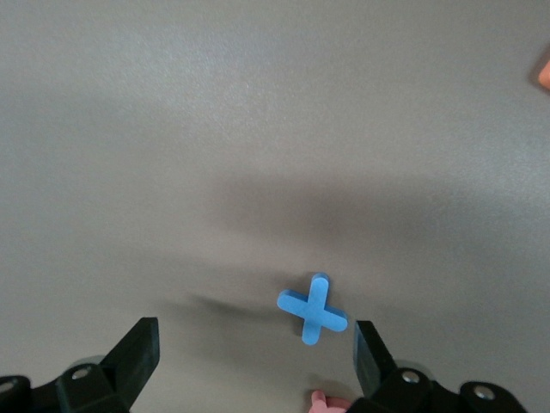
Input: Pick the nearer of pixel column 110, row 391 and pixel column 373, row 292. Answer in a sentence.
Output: Of pixel column 110, row 391 and pixel column 373, row 292, the lower depth value goes to pixel column 110, row 391.
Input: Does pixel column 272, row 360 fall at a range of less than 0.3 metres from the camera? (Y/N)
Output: Y
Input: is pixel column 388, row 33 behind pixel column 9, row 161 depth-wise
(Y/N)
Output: N
